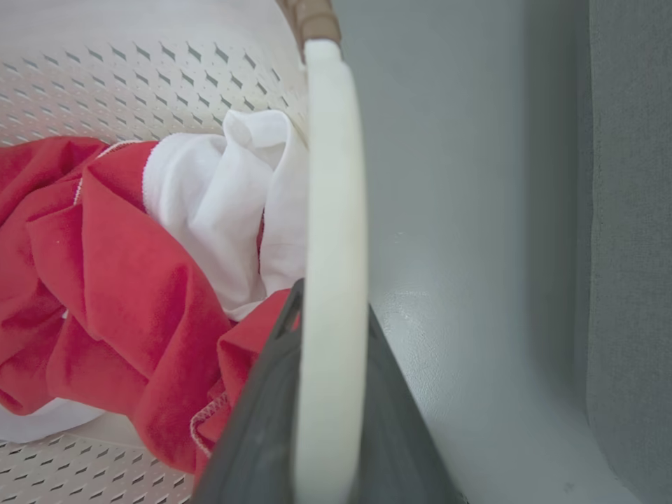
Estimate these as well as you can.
From the viewpoint of this shot, is the spot at (31, 449) under 3.8 inches away? no
Which is nearer to us in this shot, the spot at (27, 483) or the spot at (482, 387)? Looks like the spot at (27, 483).
What depth would a depth sensor at the camera report for the spot at (52, 477)? Around 6.5 inches.
Distance from the spot at (52, 477) to the spot at (31, 449)? Roughly 1.1 inches in a straight line.
